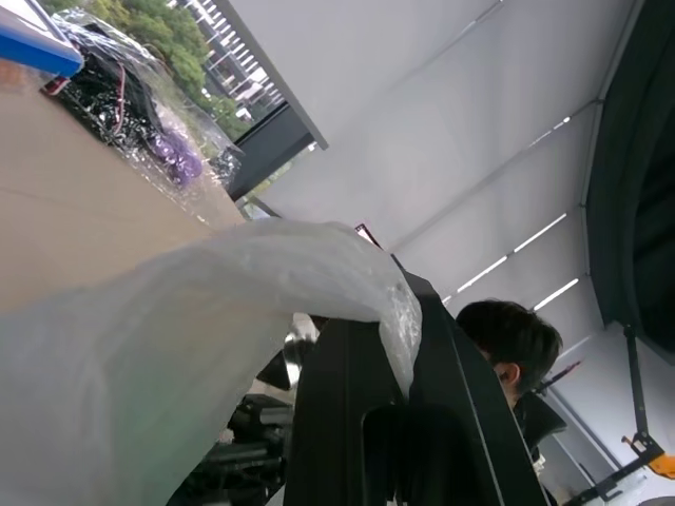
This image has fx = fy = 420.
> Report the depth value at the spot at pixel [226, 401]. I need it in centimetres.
9cm
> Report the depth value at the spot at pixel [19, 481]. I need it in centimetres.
13cm
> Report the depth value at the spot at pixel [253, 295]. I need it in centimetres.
8cm
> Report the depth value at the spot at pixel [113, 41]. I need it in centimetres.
50cm
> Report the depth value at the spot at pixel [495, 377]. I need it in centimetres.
6cm
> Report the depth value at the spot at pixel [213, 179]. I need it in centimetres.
69cm
